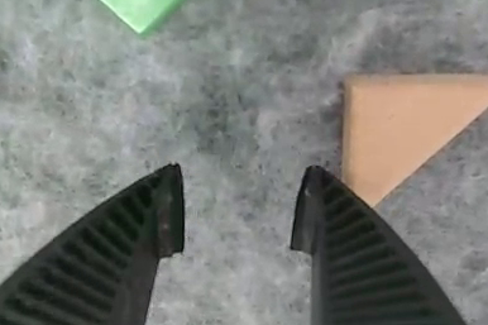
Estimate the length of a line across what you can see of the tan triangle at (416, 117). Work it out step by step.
Actual size ≈ 2.1 cm
Opposite edges: (381, 75), (442, 147)
Size in pixels = sqrt((442 - 381)^2 + (147 - 75)^2) = 94 px
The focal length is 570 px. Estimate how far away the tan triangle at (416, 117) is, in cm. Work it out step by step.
Depth = focal length * actual size / size in pixels = 570 * 2.1 / 94 = 12.7 cm
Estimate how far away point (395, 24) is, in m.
0.125
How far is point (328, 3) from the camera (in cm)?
12.3
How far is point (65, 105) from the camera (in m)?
0.130
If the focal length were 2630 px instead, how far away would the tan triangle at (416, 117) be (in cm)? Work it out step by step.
Depth = focal length * actual size / size in pixels = 2630 * 2.1 / 94 = 58.8 cm
